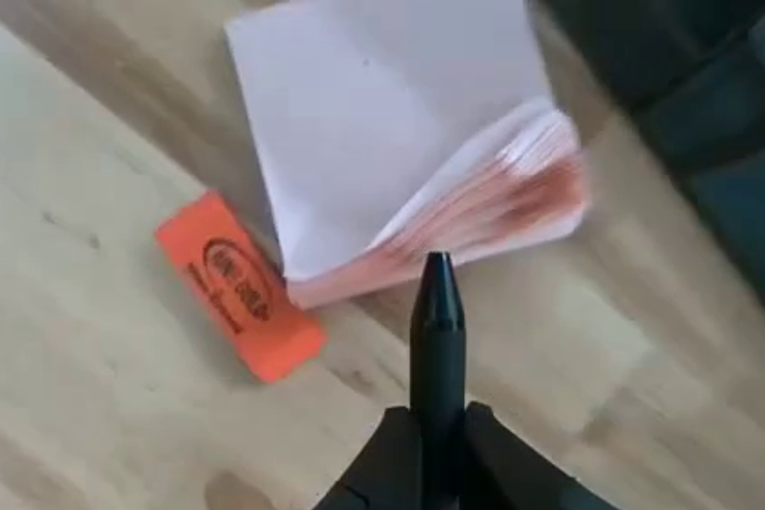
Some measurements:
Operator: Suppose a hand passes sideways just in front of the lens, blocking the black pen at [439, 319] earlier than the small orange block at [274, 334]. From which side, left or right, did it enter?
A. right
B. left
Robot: A
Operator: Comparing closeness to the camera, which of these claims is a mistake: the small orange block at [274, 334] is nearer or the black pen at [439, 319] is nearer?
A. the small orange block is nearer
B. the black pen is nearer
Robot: A
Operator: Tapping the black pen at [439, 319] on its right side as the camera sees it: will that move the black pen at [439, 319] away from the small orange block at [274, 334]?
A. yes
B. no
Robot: B
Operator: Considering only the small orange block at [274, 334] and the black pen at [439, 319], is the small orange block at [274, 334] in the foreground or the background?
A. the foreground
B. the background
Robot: B
